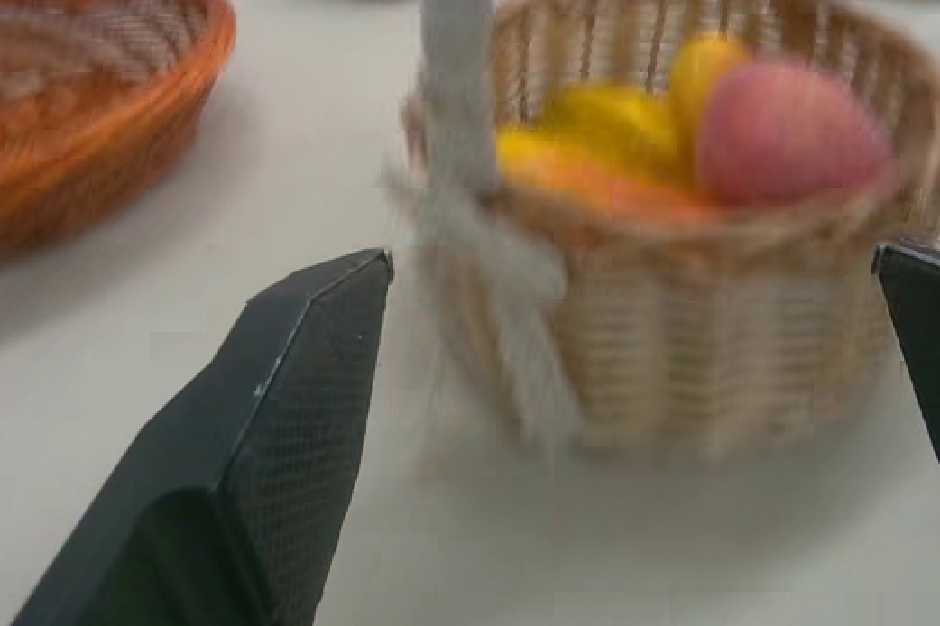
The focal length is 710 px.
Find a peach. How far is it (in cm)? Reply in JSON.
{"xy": [789, 136], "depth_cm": 21.5}
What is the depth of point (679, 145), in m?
0.29
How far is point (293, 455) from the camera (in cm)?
6.6
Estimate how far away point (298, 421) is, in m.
0.07
